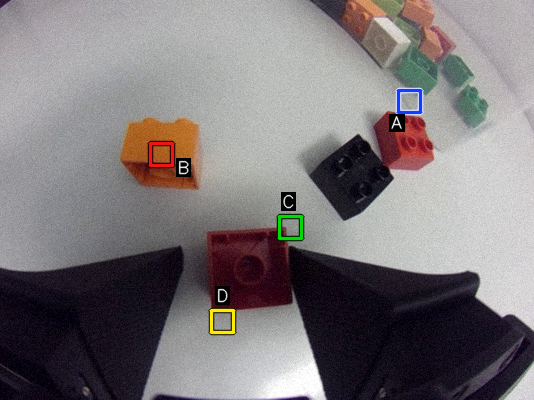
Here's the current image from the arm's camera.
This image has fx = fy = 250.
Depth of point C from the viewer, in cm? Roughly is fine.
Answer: Approx. 13cm.
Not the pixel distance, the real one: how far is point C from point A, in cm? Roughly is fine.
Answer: Approx. 14cm.
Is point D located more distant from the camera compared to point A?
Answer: Nope.
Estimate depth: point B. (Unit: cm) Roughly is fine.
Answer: Approx. 9cm.
